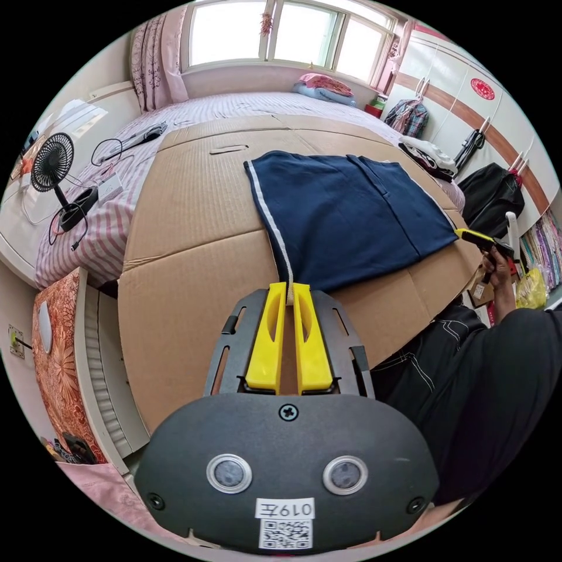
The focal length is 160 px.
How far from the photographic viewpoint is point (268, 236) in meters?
0.406

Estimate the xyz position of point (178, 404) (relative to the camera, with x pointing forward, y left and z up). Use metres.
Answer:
(0.259, 0.237, -0.265)

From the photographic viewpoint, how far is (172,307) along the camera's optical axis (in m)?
0.338

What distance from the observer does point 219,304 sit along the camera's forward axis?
356mm

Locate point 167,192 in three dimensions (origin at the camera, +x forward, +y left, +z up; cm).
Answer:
(47.7, 45.5, 35.4)

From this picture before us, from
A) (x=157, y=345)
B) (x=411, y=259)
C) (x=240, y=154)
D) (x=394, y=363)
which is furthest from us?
(x=240, y=154)

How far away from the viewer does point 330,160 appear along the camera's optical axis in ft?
1.891

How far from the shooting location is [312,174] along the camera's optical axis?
0.519m

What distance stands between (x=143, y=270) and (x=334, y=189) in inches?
25.97

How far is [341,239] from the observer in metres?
0.436

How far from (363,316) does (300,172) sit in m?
0.517

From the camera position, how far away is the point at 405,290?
1.414 ft

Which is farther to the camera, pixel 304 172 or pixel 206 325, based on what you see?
pixel 304 172

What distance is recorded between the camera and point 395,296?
16.48 inches

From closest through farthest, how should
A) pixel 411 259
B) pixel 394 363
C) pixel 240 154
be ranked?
pixel 394 363 < pixel 411 259 < pixel 240 154

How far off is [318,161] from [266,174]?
0.249m

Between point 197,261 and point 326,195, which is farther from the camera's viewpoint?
point 326,195

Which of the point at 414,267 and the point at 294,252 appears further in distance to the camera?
the point at 414,267

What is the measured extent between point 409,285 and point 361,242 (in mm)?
216

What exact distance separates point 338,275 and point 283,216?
8.50 inches

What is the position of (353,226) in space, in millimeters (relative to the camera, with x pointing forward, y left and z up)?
(458, -207, 179)

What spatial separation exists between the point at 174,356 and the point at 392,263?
24.63 inches

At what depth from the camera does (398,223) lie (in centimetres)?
50.0
